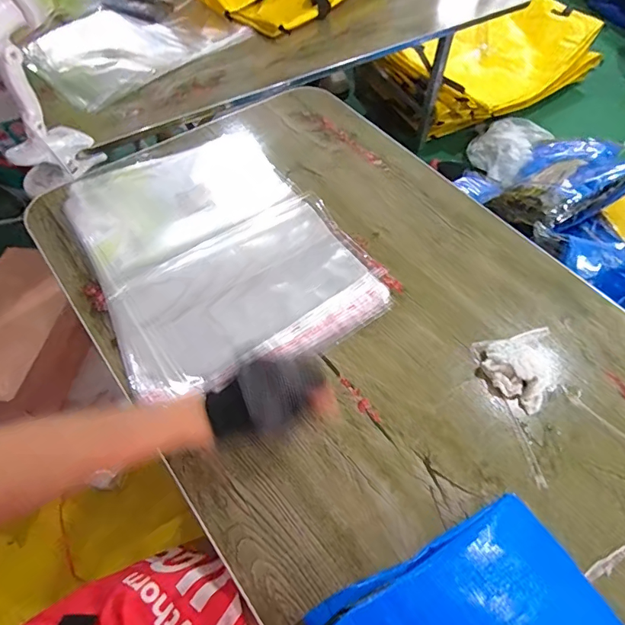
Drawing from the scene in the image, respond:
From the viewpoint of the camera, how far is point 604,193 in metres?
0.97

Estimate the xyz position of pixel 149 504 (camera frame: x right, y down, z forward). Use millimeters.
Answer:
(-328, 386, 874)

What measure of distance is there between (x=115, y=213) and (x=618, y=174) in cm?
104.2

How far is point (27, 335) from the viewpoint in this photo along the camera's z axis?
937 mm

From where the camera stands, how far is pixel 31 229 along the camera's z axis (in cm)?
67.3

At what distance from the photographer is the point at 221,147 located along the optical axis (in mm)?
764

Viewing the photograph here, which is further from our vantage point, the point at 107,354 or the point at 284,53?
the point at 284,53

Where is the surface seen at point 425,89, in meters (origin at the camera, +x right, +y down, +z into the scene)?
(0.352, -0.694, 1.350)

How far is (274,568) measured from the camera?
0.42 m

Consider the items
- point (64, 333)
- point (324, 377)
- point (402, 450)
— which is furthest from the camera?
point (64, 333)

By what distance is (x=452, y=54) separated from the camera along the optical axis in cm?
155.3

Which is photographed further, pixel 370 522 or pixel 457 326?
pixel 457 326

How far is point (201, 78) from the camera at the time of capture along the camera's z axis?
0.88 meters

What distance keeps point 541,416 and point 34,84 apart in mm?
1032

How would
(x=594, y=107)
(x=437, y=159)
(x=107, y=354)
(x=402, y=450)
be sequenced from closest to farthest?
1. (x=402, y=450)
2. (x=107, y=354)
3. (x=437, y=159)
4. (x=594, y=107)

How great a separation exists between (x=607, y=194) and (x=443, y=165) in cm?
55.1

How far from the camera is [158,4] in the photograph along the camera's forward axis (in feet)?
3.34

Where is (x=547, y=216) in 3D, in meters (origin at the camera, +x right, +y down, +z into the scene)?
(0.520, -0.213, 0.960)

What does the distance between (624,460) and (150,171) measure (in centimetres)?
78.2

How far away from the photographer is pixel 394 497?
0.46m

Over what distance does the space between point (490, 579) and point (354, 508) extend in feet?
0.48

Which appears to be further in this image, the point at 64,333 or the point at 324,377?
the point at 64,333

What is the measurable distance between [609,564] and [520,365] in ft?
0.70
